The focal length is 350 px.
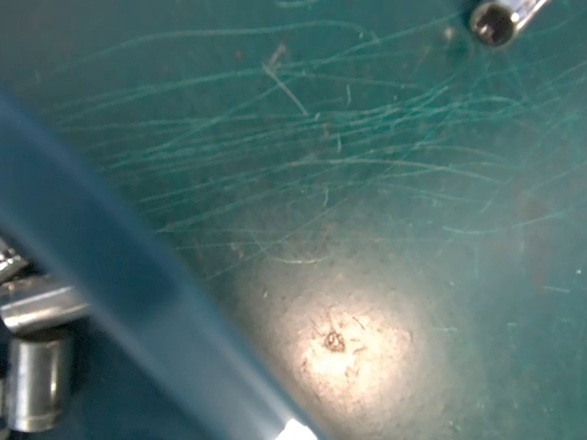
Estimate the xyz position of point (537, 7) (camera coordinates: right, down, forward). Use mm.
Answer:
(57, -47, 97)

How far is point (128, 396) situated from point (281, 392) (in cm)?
4.0

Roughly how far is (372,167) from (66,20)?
0.076 meters

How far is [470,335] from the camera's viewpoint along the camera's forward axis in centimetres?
10.9

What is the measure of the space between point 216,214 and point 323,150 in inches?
1.19

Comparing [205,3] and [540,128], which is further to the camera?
[540,128]

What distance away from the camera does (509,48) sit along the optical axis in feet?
0.333

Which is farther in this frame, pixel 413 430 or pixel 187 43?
pixel 413 430

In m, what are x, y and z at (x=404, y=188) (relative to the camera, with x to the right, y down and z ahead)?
(0.028, -0.007, 0.097)

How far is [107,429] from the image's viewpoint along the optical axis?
0.261 ft

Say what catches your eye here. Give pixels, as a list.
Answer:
- box wall [56, 188]

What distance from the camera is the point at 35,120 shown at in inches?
2.76

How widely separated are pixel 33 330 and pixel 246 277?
49 millimetres

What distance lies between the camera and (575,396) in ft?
0.406

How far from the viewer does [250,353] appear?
8.9 centimetres

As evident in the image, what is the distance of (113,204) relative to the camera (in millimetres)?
76

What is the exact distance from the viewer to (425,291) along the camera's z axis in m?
0.103
